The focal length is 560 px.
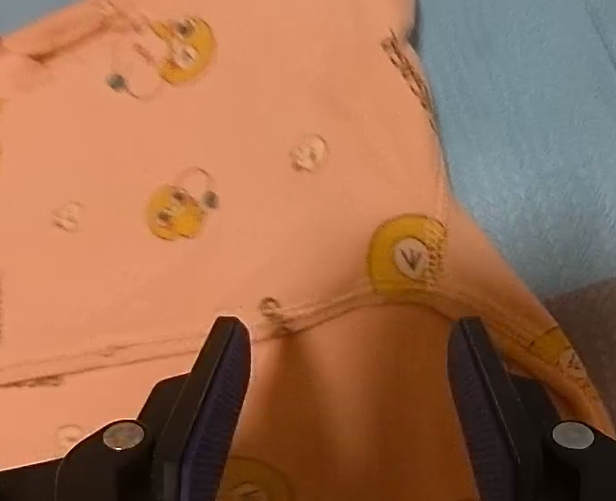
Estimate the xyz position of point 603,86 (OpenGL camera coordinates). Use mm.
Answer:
(95, 52, -155)

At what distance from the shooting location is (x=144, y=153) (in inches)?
7.62

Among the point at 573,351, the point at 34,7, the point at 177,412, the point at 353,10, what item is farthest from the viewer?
the point at 34,7

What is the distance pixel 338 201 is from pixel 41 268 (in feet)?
0.374

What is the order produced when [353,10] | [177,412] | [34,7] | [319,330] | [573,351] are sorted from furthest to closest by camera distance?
[34,7]
[353,10]
[319,330]
[573,351]
[177,412]

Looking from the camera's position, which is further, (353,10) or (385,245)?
(353,10)

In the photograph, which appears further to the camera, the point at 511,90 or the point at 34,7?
the point at 34,7

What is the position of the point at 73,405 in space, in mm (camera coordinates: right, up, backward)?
(-77, -52, -166)

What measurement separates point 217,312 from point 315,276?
0.103 ft

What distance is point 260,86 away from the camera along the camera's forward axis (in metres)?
0.184

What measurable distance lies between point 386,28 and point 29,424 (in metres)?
0.178

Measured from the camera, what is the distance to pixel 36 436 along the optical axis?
0.165m

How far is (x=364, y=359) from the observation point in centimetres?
14.6

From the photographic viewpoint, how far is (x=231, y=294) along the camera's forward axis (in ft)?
0.530

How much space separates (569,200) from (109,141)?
0.163m

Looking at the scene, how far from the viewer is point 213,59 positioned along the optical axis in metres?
0.195

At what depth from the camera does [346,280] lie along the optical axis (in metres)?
0.150

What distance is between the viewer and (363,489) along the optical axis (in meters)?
0.133

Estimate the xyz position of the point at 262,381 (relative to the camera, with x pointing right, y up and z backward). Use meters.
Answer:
(-0.013, -0.036, -0.151)

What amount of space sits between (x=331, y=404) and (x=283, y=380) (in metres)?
0.015

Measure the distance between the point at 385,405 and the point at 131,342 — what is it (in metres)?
0.080

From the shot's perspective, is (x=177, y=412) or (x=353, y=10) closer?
(x=177, y=412)

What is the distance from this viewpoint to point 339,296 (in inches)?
5.92
